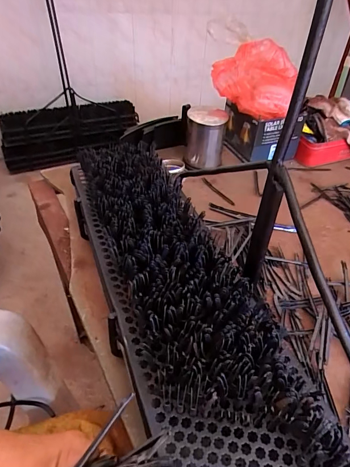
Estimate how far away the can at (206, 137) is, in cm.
68.4
